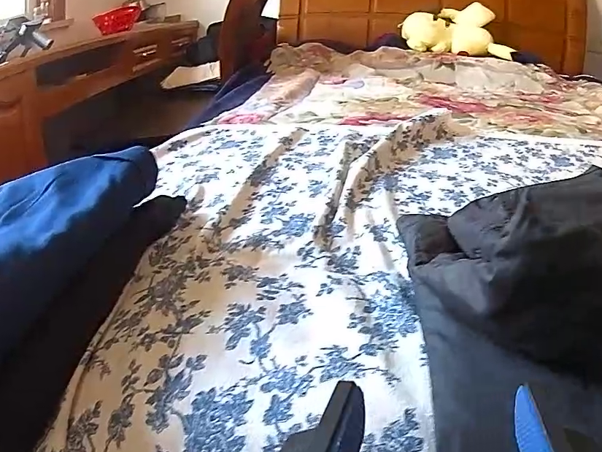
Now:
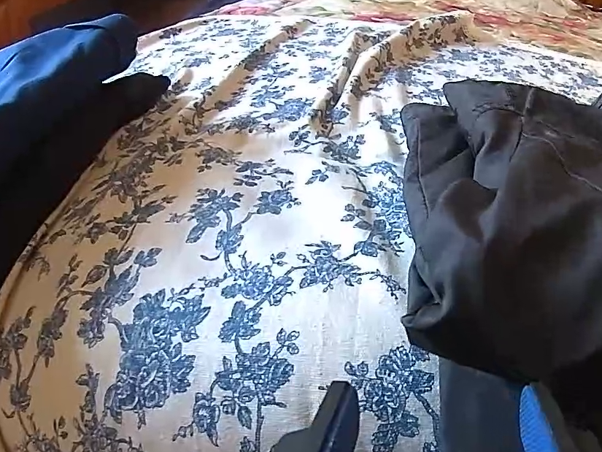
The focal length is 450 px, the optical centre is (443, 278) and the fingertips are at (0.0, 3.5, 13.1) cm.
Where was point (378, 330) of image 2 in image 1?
[380, 410]
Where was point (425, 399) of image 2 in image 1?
out of view
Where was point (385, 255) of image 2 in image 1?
[383, 353]
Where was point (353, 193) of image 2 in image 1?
[355, 302]
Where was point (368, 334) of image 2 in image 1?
[373, 413]
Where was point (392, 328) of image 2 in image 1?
[390, 407]
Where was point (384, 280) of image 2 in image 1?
[383, 373]
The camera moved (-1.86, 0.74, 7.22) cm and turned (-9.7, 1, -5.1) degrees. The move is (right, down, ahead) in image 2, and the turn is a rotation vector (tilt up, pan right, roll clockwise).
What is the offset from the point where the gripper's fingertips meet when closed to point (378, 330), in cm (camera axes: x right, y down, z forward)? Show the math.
Same point in image 1: (380, 410)
Lens distortion: too large to triangulate
Depth by eye ≈ 19.6 cm
Right of the camera = (x - centre x) × depth / focal length = (378 - 443) × 19.6 / 450 = -2.8 cm
Down from the camera = (y - centre y) × depth / focal length = (330 - 278) × 19.6 / 450 = 2.3 cm
Offset = (right, down, depth) - fingertips = (-2.8, 2.3, 19.6) - (0.0, 3.5, 13.1) = (-2.8, -1.2, 6.5) cm
Between the fingers? no
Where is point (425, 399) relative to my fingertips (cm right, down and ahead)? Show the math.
Same point in image 1: out of view, so can't triangulate
Depth by eye ≈ 18.2 cm
Right of the camera = (x - centre x) × depth / focal length = (425 - 443) × 18.2 / 450 = -0.7 cm
Down from the camera = (y - centre y) × depth / focal length = (399 - 278) × 18.2 / 450 = 4.9 cm
Offset = (right, down, depth) - fingertips = (-0.7, 4.9, 18.2) - (0.0, 3.5, 13.1) = (-0.7, 1.4, 5.1) cm
Between the fingers? no
